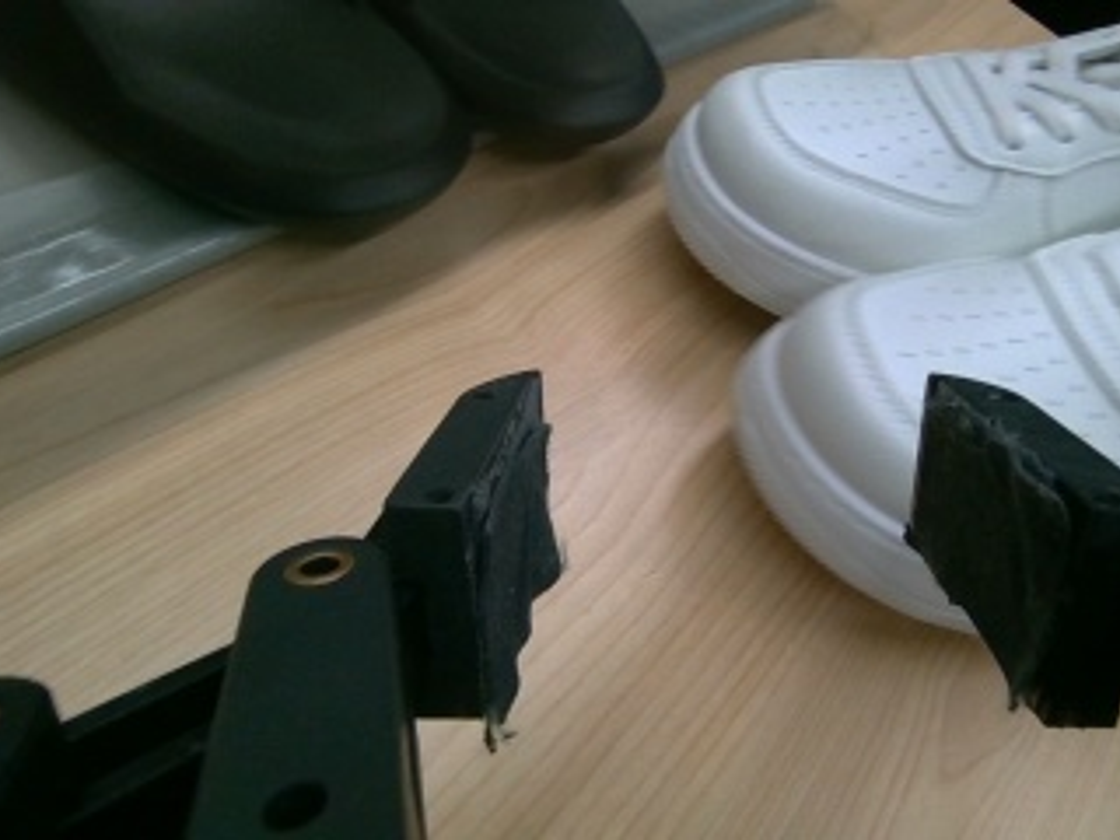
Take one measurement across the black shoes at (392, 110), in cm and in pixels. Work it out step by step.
Real size ≈ 17.6 cm
Opposite edges: (57, 110), (652, 110)
Size in pixels = 652 - 57 = 595 px
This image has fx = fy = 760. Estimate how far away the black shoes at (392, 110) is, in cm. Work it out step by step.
Distance = focal length · real size / size in pixels = 760 · 17.6 / 595 = 22.5 cm
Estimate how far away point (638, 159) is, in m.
0.305
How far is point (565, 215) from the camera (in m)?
0.274
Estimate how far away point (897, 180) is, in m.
0.230
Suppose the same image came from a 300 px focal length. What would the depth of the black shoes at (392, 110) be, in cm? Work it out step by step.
Distance = focal length · real size / size in pixels = 300 · 17.6 / 595 = 8.9 cm
